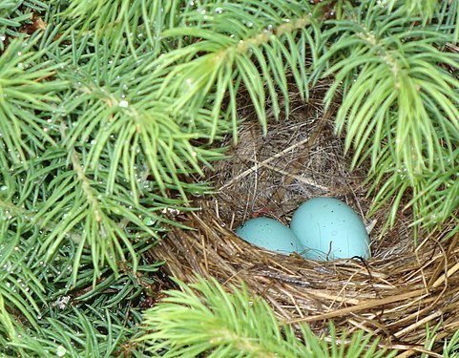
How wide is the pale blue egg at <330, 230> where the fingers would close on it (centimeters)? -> Around 1.8cm
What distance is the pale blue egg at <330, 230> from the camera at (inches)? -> Around 12.3in
